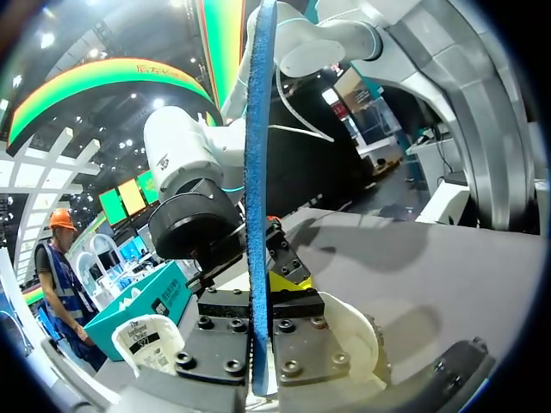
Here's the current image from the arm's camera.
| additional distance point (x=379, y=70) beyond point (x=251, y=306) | 0.25 metres |
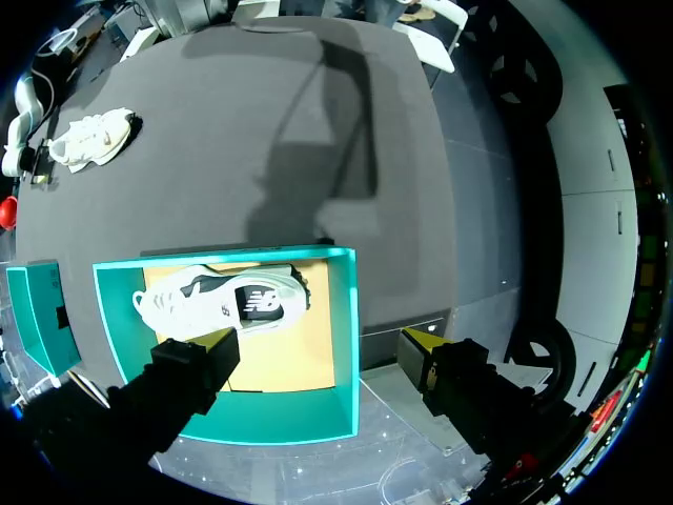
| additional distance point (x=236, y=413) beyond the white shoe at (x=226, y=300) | 0.04 metres |
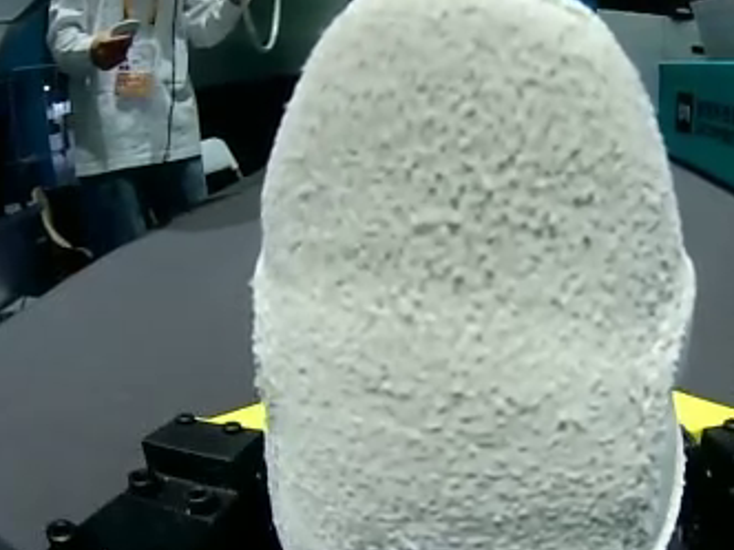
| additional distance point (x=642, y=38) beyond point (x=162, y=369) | 1.73 metres |
